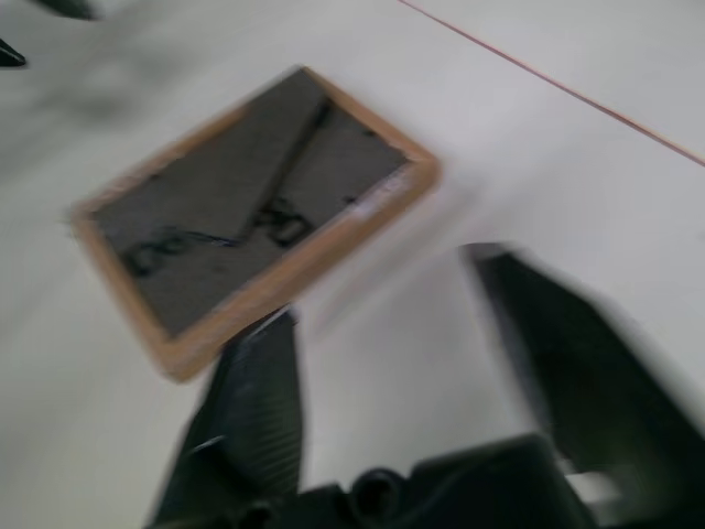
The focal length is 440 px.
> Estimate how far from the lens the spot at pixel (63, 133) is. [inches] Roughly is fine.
Somewhere near 11 in.
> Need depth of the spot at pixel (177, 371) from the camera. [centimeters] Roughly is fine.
17 cm.
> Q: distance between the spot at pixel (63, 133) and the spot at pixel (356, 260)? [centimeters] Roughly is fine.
Roughly 22 cm.
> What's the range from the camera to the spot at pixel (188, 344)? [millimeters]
Looks like 176 mm.
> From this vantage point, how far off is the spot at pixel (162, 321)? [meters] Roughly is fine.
Estimated at 0.18 m.
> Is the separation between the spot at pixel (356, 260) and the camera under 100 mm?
no
